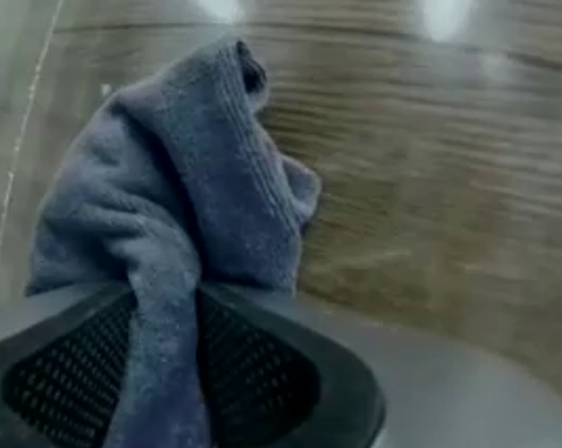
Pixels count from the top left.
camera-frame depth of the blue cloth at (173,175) 0.100 meters from the camera.
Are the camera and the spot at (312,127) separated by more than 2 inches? yes
